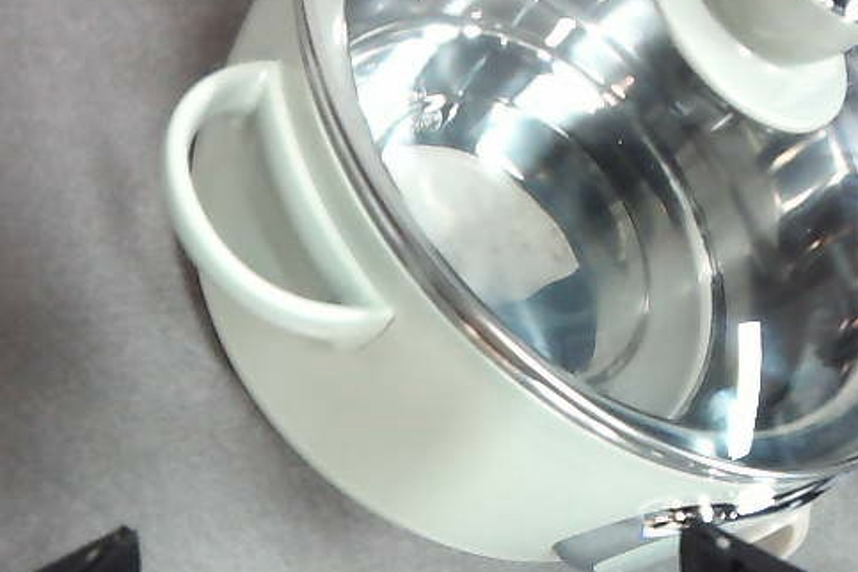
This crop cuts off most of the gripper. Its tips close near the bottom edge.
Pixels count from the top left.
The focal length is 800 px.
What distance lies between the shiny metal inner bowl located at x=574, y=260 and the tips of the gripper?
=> 27.2 centimetres
